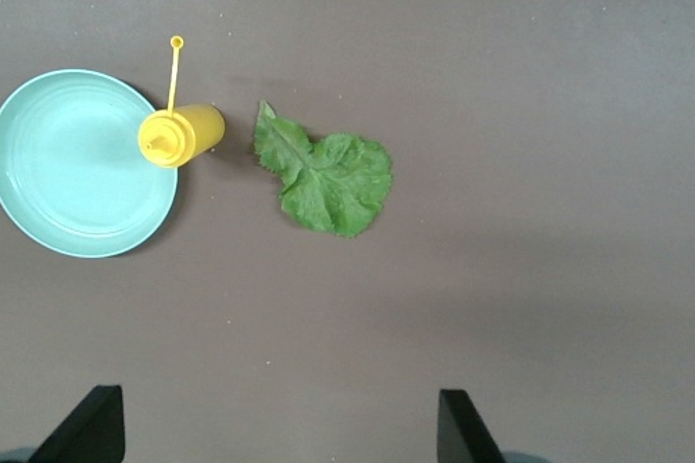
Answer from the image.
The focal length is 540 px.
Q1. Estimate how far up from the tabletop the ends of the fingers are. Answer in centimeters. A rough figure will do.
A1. roughly 43 centimetres

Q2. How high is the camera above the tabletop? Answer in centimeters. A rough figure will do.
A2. roughly 58 centimetres

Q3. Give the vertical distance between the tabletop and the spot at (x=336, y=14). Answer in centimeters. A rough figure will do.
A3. roughly 0 centimetres

